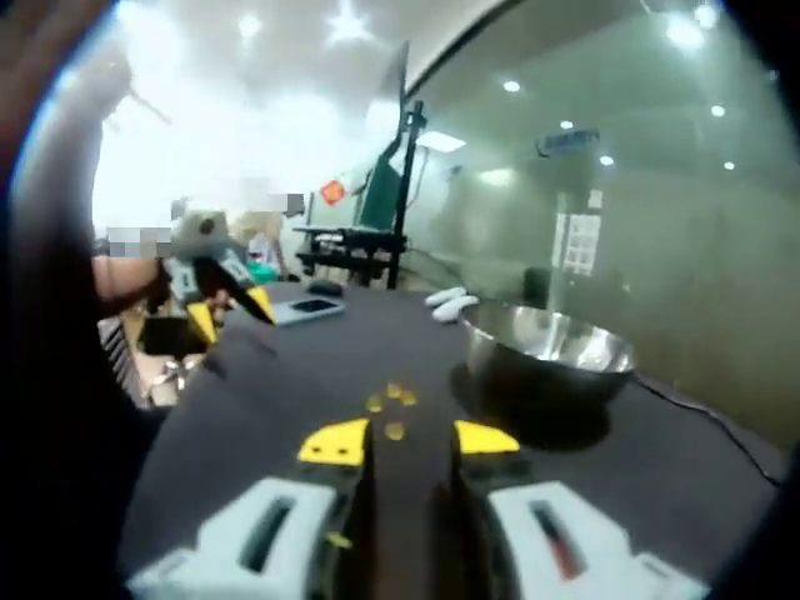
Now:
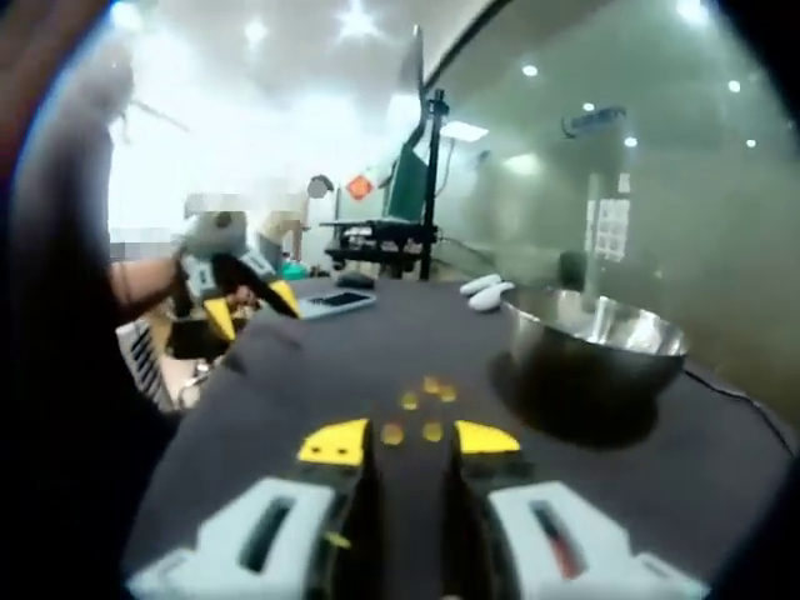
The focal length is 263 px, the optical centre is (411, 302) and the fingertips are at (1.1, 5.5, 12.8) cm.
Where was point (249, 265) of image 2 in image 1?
[229, 271]
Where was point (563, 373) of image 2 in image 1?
[516, 385]
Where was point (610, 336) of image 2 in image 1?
[563, 352]
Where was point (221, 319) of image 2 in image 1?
[203, 323]
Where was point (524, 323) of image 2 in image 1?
[479, 339]
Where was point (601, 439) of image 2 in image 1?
[555, 443]
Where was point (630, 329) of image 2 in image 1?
[582, 345]
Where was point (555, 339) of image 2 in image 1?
[507, 355]
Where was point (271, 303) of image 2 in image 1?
[249, 309]
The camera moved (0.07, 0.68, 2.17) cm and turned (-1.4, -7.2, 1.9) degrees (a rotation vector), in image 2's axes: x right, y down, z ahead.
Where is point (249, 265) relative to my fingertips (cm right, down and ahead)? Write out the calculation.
In image 1: (229, 271)
Lens distortion: too large to triangulate
Depth by eye: about 26.2 cm
Right of the camera: about -18.9 cm
Down from the camera: about -4.3 cm
From the fingertips = (right, down, depth) - fingertips = (-18.9, -4.3, 26.2) - (1.1, 5.5, 12.8) = (-20.0, -9.8, 13.4) cm
If I closed now, would that point be between the fingertips? no
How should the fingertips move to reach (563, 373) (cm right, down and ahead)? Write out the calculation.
In image 1: (516, 385)
Lens distortion: too large to triangulate
Depth by eye: about 15.5 cm
Right of the camera: about 10.4 cm
Down from the camera: about 4.9 cm
From the fingertips = (right, down, depth) - fingertips = (10.4, 4.9, 15.5) - (1.1, 5.5, 12.8) = (9.3, -0.6, 2.7) cm
If I closed now, would that point be between the fingertips? no
